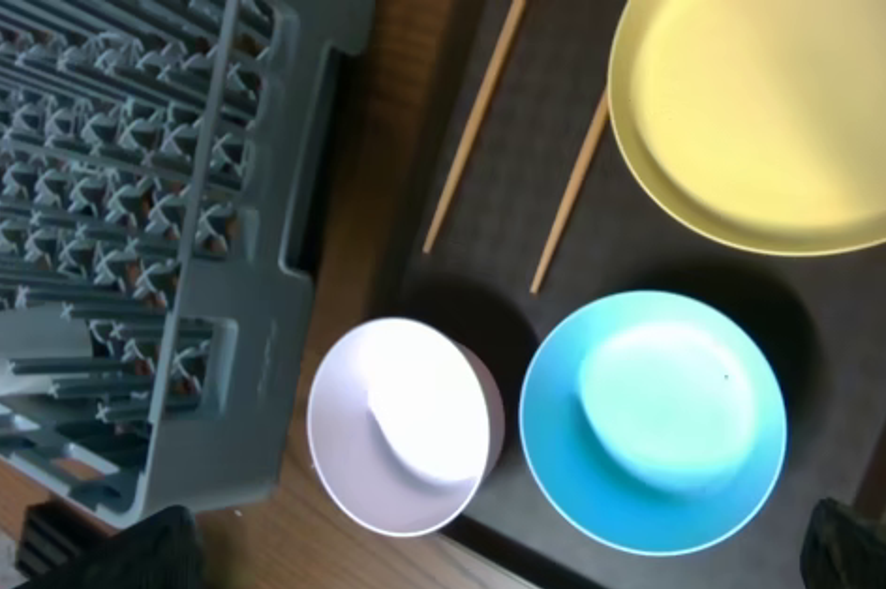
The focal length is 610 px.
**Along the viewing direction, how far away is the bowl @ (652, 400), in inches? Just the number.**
12.5

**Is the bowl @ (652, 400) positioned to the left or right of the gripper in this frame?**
right

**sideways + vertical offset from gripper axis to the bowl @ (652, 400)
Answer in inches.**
3.3 right, 3.6 down

